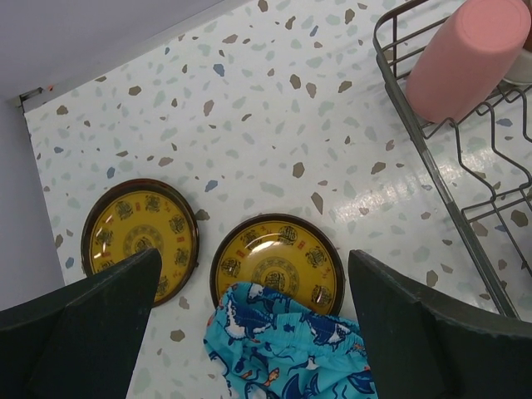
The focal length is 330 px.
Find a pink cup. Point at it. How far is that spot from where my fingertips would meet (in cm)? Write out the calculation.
Where the fingertips would meet: pixel (253, 255), depth ≈ 14.8 cm
Pink cup: pixel (477, 45), depth ≈ 24.4 cm
Ahead = object depth - fingertip depth = 24.4 - 14.8 = 9.6 cm
Right of the fingertips ≈ 16.5 cm
Down from the fingertips ≈ -14.4 cm
Total distance = sqrt(ahead^2 + right^2 + down^2) = sqrt(9.6^2 + 16.5^2 + (-14.4)^2) = 23.9 cm
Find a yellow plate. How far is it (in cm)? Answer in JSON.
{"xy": [141, 214], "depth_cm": 40.5}
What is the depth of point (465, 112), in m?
0.316
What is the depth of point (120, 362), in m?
0.108
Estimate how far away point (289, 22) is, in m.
0.414
